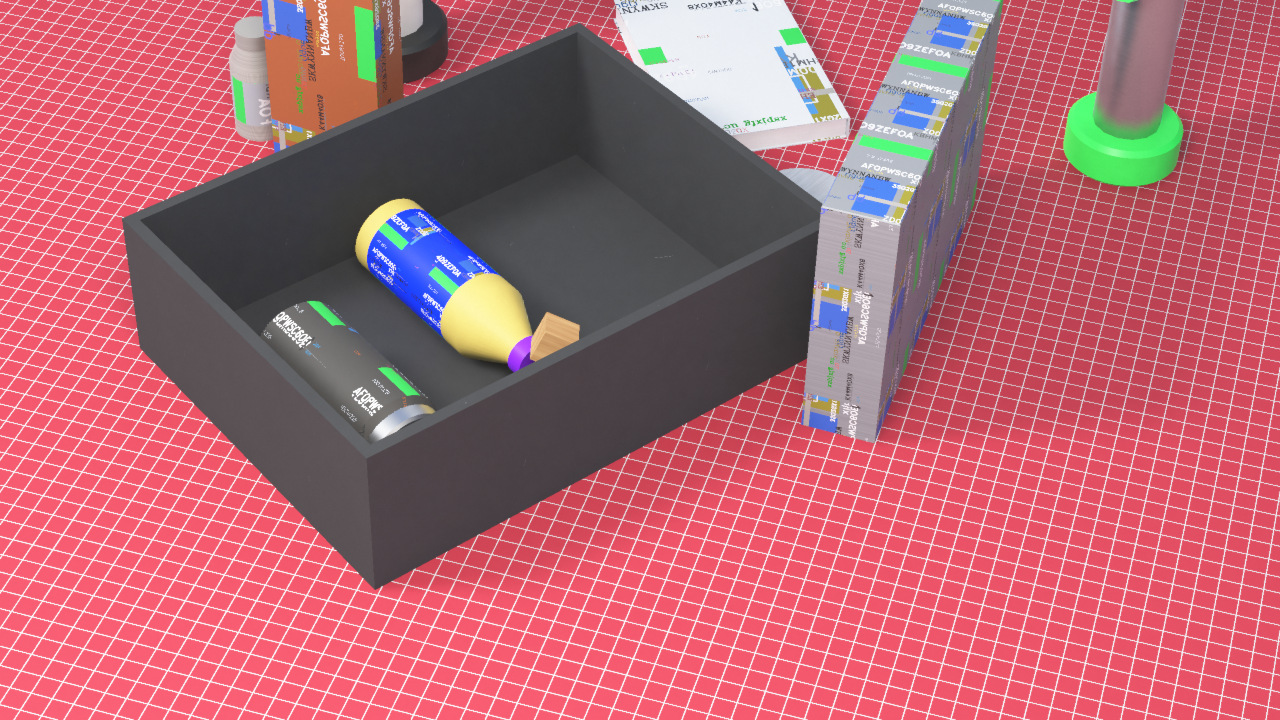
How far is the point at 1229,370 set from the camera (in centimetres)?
185.8

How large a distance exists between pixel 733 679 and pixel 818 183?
18.83 inches

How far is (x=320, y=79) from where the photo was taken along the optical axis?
6.345ft

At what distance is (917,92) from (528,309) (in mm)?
332

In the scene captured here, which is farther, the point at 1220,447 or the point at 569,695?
the point at 1220,447

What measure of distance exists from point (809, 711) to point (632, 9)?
2.488 feet

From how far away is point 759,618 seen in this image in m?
1.665

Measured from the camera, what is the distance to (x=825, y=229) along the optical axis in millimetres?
1683

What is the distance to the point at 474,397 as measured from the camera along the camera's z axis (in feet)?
5.378

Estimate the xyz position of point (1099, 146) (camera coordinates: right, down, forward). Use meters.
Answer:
(0.360, -0.167, 2.001)

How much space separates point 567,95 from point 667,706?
0.570m

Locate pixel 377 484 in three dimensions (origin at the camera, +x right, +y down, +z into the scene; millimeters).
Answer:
(-166, 79, 1616)

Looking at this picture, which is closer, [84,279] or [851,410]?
[851,410]

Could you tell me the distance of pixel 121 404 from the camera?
1.801 metres

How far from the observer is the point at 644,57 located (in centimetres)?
209.9

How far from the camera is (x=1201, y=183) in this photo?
202.4 centimetres

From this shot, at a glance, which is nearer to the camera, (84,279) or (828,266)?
(828,266)
